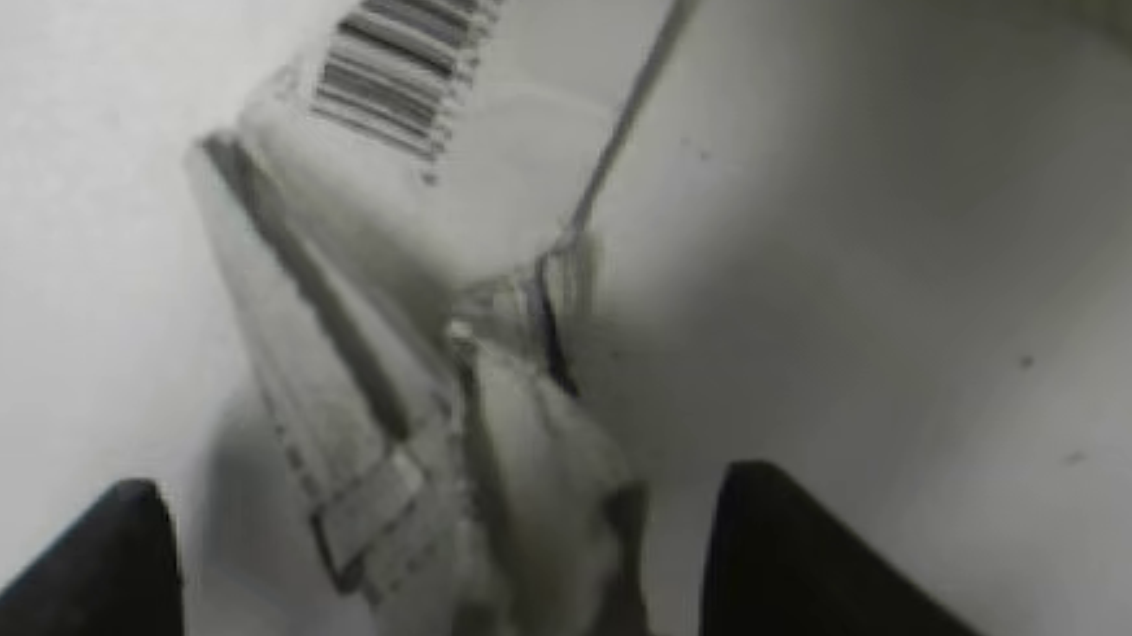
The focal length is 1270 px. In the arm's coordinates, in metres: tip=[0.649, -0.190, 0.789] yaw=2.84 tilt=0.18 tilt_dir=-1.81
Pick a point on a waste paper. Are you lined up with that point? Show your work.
Waste paper: at (455, 434)
Spot straight below the gripper: (446, 576)
Gap right in the picture ≈ 0.001 m
Gap up in the picture ≈ 0.016 m
Picture right, in the arm's axes = (cos(yaw), sin(yaw)) = (cos(2.84), sin(2.84)) = (-0.955, 0.297)
Picture up, in the arm's axes = (-sin(yaw), cos(yaw)) = (-0.297, -0.955)
Move = gap right × picture right + gap up × picture up = 0.001 × (-0.955, 0.297) + 0.016 × (-0.297, -0.955) = (-0.006, -0.015) m
New position = tip + move = (0.649, -0.190) + (-0.006, -0.015) = (0.643, -0.205) m
Distance to move = √((-0.006)² + (-0.015)²) = 0.016 m
Lined up (within 0.02 m)? 0.016 < 0.02, so yes
